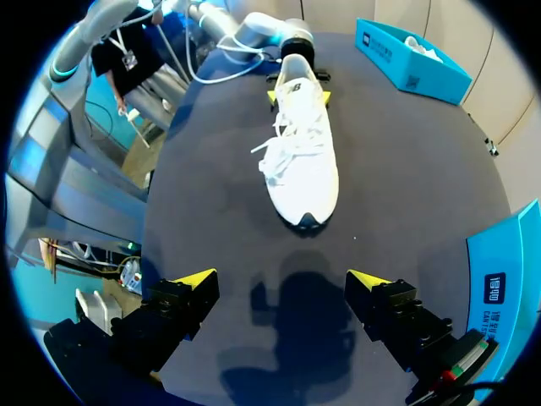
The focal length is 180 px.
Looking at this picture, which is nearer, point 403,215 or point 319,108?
point 319,108

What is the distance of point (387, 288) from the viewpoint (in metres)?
0.075

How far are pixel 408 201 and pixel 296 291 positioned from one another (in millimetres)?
227

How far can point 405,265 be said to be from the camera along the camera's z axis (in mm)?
210

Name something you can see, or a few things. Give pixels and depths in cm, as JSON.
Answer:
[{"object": "shoe", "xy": [303, 152], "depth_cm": 20.0}]

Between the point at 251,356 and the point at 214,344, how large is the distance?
0.063 m

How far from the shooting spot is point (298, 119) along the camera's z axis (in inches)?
8.19

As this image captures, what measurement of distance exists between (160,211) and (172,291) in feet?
0.990

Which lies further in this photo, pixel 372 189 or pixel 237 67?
pixel 237 67

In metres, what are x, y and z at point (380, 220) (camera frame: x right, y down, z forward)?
(0.148, 0.018, 0.238)

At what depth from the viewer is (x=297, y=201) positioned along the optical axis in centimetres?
20.5

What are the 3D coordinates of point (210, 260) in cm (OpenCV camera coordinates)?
(-11.3, 8.1, 25.4)

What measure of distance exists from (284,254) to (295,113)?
0.192m

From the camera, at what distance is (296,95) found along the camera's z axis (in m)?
0.211

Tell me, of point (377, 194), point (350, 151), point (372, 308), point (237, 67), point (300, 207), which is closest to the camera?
point (372, 308)

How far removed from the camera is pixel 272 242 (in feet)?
0.824

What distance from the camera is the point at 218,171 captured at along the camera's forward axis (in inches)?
11.98

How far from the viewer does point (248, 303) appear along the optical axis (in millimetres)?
226
